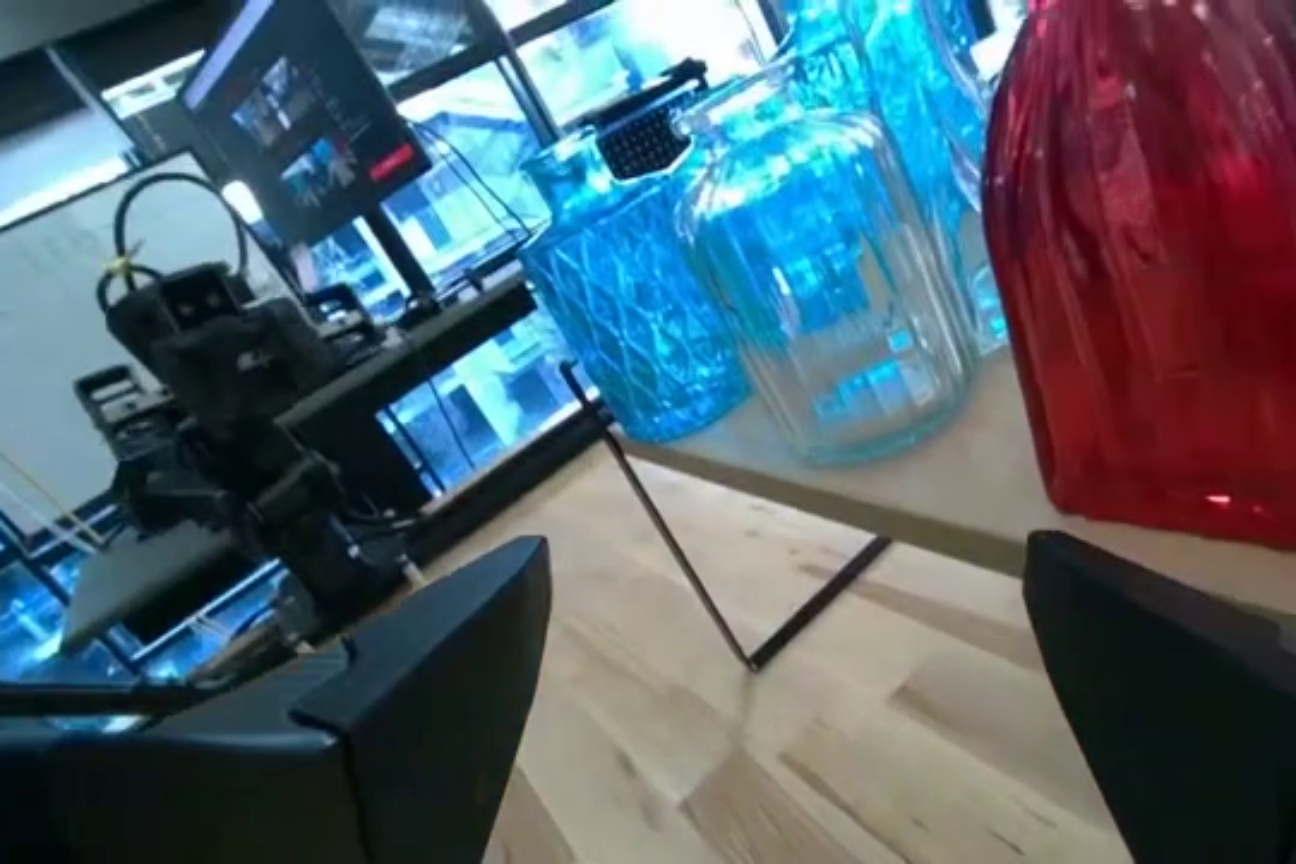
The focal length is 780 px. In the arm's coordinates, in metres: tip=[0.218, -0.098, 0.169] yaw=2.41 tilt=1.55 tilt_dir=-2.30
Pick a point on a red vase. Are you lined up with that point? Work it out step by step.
Red vase: at (1239, 265)
Where the gripper would land if lowered vertically: below the picture
Error right in the picture ~ 0.073 m
Error up in the picture ~ 0.014 m
Picture right, in the arm's axes = (cos(yaw), sin(yaw)) = (cos(2.41), sin(2.41)) = (-0.744, 0.668)
Picture up, in the arm's axes = (-sin(yaw), cos(yaw)) = (-0.668, -0.744)
Move = error right * picture right + error up * picture up = 0.073 * (-0.744, 0.668) + 0.014 * (-0.668, -0.744) = (-0.064, 0.038) m
Target = tip + move = (0.218, -0.098) + (-0.064, 0.038) = (0.154, -0.060) m
Distance to move = sqrt((-0.064)**2 + 0.038**2) = 0.074 m
Lined up (within 0.02 m)? 0.074 >= 0.02, so no
